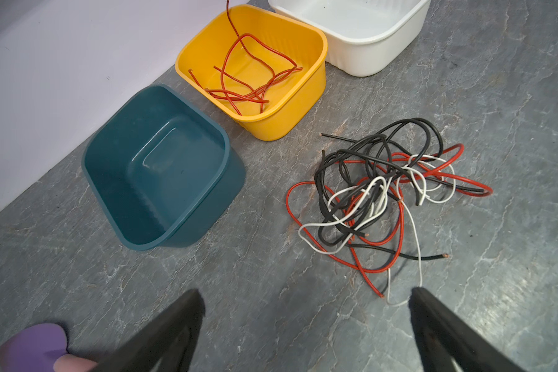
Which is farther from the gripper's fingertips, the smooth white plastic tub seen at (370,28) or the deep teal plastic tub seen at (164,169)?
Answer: smooth white plastic tub
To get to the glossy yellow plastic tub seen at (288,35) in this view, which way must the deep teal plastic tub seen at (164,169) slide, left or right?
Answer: right
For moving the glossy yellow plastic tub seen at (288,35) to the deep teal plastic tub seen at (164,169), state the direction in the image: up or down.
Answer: down
